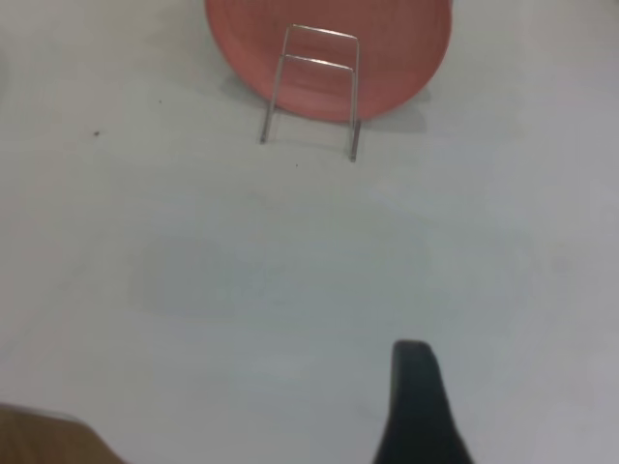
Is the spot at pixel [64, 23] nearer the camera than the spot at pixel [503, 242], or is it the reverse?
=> spot at pixel [503, 242]
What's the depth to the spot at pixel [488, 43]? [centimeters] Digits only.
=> 63.6
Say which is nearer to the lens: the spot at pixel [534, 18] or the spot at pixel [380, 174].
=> spot at pixel [380, 174]
